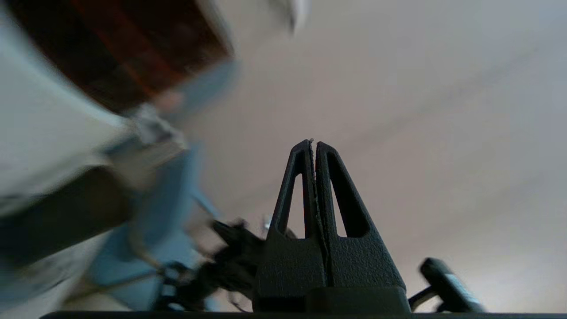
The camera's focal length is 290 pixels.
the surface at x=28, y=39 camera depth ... 271 mm
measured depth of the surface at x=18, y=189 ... 314 mm
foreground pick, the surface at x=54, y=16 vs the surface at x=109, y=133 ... The surface at x=54, y=16
